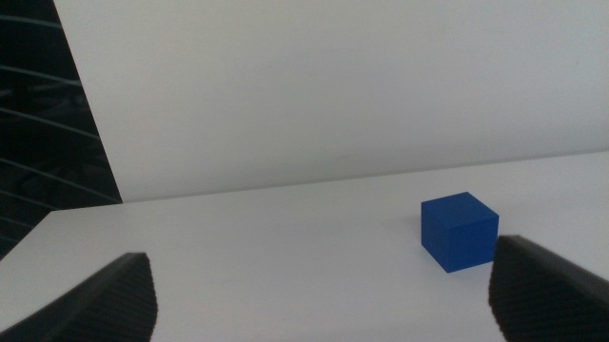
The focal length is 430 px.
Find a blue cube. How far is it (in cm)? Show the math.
Pixel: (460, 222)
Edge pixels: (422, 240), (498, 222)
Span in the image = √((498 - 422)² + (240 - 222)²) = 78 px
Real span ≈ 7.5 cm
Distance from the camera = focal length × real span / span in the image = 430 × 7.5 / 78 = 41.3 cm
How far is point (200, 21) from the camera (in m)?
0.546
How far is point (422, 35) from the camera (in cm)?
56.9
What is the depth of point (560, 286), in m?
0.089
